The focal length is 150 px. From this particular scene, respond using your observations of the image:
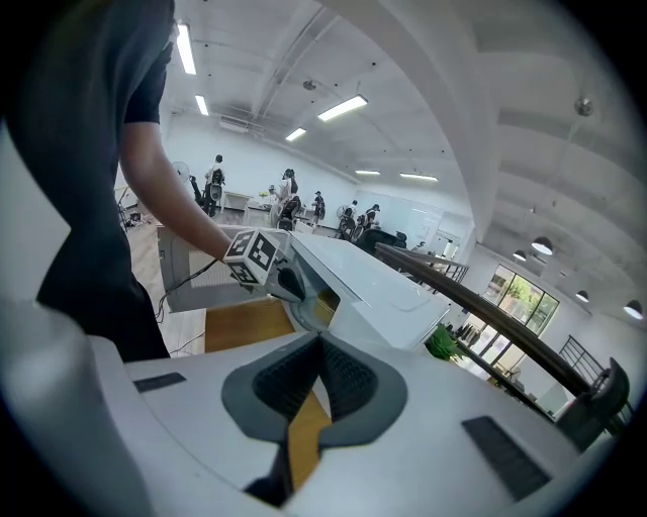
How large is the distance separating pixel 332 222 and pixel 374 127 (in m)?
3.692

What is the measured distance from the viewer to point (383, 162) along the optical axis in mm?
4694

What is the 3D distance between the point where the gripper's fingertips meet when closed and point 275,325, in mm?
380

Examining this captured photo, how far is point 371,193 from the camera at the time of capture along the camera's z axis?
5.634 metres

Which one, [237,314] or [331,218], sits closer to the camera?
[237,314]

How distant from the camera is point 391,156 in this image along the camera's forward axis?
13.719ft

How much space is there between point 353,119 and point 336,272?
4.469 meters

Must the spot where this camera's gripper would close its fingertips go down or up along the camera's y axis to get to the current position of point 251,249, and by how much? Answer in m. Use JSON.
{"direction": "up", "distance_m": 0.063}

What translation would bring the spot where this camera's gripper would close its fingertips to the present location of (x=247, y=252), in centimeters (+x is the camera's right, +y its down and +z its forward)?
(-11.5, -5.8, 11.9)

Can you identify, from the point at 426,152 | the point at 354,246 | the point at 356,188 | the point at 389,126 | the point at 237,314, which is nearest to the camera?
the point at 237,314

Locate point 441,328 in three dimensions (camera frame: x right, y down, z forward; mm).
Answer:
(393, 246, 412)

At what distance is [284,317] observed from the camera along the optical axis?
0.464 meters

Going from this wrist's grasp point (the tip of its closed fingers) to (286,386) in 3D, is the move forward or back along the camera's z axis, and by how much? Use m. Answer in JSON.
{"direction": "back", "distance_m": 0.033}

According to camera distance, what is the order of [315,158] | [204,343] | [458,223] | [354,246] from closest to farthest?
1. [204,343]
2. [354,246]
3. [458,223]
4. [315,158]

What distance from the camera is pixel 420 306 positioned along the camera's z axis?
26.1 centimetres

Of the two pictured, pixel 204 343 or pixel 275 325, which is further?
pixel 275 325

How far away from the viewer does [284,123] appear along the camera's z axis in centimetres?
382.9

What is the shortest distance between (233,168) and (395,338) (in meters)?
5.570

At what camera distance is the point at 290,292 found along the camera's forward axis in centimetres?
33.0

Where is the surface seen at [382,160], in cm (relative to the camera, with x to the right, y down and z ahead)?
(201.7, -334.6, 462.0)

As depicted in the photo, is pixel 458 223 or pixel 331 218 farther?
pixel 331 218

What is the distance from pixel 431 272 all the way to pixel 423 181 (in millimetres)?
5315

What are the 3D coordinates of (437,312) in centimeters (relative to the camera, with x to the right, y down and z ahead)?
(23.1, 11.7, 26.1)

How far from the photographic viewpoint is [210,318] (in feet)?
1.173

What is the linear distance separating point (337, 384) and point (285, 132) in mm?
6007

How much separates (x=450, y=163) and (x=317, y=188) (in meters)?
4.356

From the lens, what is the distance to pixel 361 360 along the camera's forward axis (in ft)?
0.236
